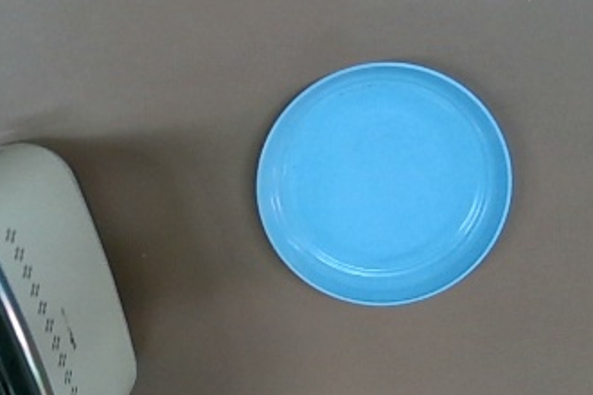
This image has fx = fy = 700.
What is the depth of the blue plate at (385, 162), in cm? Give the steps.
Actual span ≈ 20.0 cm
Opposite edges: (257, 184), (511, 184)
Apparent span = 511 − 257 = 254 px
Depth = focal length × actual span ÷ apparent span = 700 × 20.0 ÷ 254 = 55.1 cm
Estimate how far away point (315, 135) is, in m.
0.556
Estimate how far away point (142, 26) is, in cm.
55.4
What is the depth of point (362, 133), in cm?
55.4
